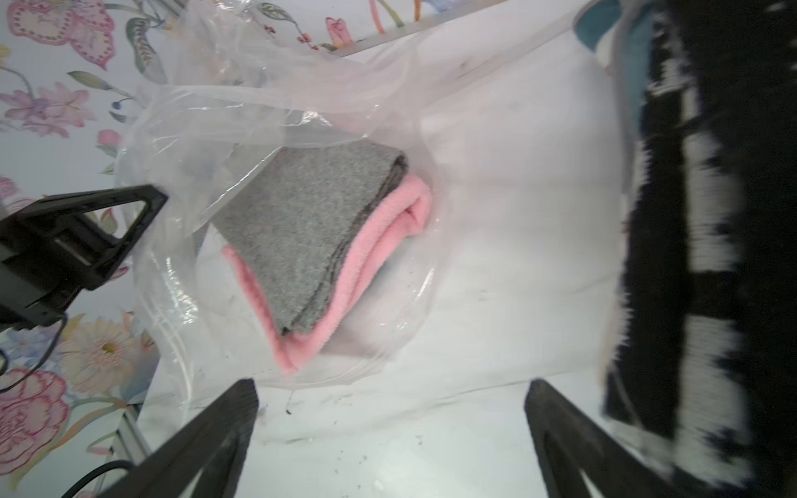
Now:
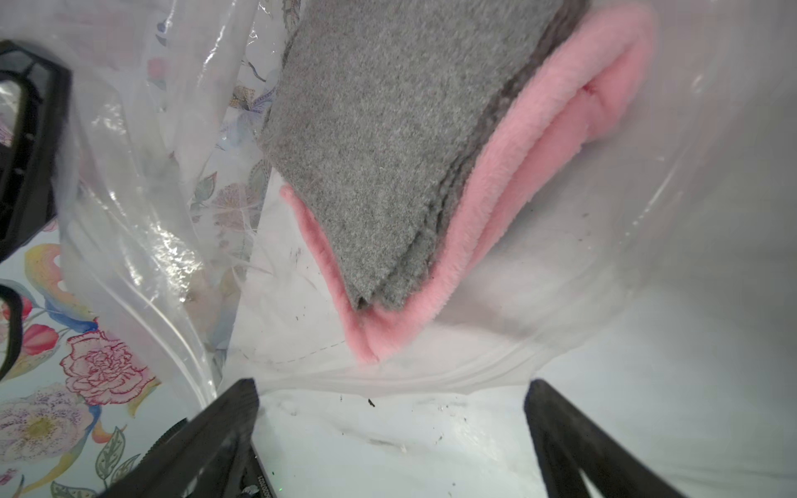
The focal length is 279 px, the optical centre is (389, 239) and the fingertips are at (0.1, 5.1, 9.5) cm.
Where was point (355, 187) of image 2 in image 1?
[283, 254]
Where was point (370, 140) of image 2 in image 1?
[294, 226]
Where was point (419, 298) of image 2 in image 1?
[321, 323]
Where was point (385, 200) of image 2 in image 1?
[301, 263]
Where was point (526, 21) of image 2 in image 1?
[374, 177]
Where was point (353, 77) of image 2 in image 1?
[285, 181]
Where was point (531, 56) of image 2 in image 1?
[376, 195]
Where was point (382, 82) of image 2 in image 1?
[303, 191]
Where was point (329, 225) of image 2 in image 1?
[264, 278]
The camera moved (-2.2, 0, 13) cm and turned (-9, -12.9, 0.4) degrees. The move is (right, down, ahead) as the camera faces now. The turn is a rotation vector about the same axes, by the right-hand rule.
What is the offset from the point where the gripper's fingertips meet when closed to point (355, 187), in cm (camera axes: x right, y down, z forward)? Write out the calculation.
In image 1: (283, 254)
Lens distortion: small, but non-square pixels can throw off triangulation
Depth ≈ 20.4 cm
Right of the camera ≈ -2.5 cm
Down from the camera ≈ -3.5 cm
Offset = (right, down, depth) − fingertips = (-2.5, -3.5, 20.4) − (0.1, 5.1, 9.5) = (-2.6, -8.6, 10.9) cm
If I closed now, would that point be between the fingertips? no
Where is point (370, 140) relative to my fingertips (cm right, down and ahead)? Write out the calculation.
In image 1: (294, 226)
Lens distortion: small, but non-square pixels can throw off triangulation
Depth ≈ 19.7 cm
Right of the camera ≈ -1.3 cm
Down from the camera ≈ -6.5 cm
Offset = (right, down, depth) − fingertips = (-1.3, -6.5, 19.7) − (0.1, 5.1, 9.5) = (-1.4, -11.6, 10.2) cm
If I closed now, would that point be between the fingertips? no
